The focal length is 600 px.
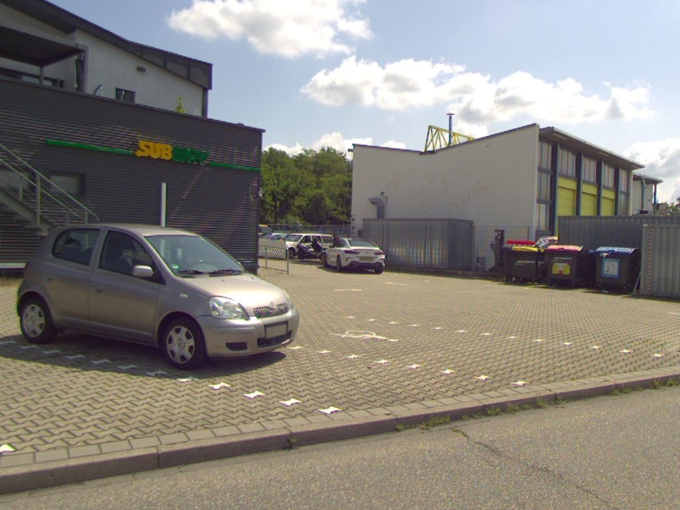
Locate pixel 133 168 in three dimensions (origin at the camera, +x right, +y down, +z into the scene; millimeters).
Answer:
(-5875, -2404, 17652)

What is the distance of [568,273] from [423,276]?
16.5 feet

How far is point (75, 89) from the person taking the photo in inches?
644

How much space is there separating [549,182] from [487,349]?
22.0 meters

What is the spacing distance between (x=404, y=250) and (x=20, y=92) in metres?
17.2

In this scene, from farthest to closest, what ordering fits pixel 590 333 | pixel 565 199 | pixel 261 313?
pixel 565 199, pixel 590 333, pixel 261 313

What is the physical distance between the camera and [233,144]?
65.7ft

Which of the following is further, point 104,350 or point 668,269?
point 668,269

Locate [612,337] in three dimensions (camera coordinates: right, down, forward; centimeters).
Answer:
(441, 128, 936)

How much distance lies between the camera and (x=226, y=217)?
1998cm

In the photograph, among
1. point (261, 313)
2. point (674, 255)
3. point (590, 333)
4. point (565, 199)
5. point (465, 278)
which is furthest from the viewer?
point (565, 199)

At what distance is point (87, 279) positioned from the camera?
721 centimetres

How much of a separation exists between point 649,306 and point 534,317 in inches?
174

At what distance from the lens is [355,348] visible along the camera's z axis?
7742mm

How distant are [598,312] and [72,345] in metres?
10.2

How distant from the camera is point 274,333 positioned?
7155mm

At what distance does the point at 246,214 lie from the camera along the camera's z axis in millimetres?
20499

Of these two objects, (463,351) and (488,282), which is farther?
(488,282)

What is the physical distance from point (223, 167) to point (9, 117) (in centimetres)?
629

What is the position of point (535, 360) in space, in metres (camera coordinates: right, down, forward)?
(2.49, 1.28, 7.44)

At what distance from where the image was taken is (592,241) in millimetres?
22149

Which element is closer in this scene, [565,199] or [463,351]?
[463,351]

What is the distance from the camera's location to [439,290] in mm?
15981
